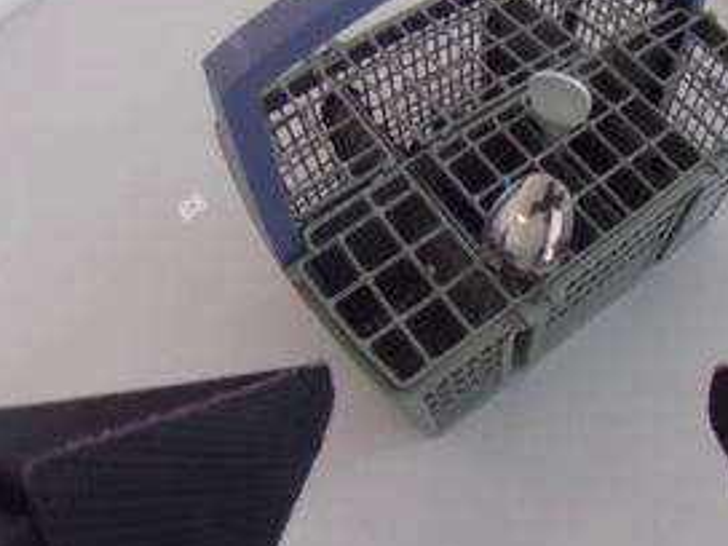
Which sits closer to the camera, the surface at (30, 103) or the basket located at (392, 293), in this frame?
The basket located at (392, 293).
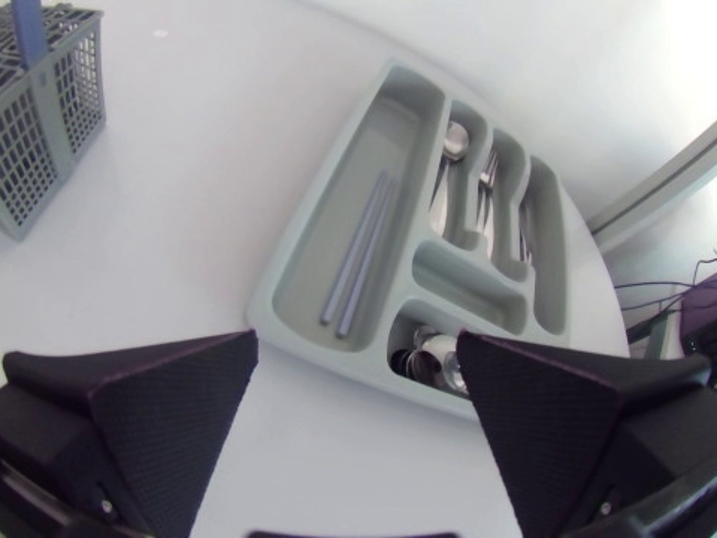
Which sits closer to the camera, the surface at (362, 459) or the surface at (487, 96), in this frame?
The surface at (362, 459).
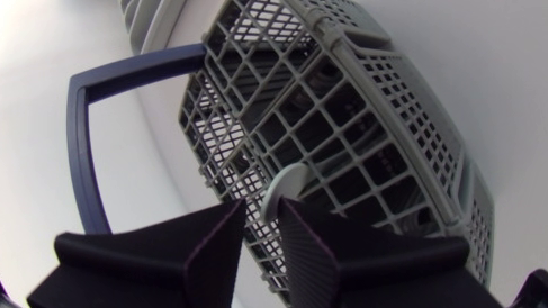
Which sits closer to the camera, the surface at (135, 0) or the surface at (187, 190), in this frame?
The surface at (135, 0).
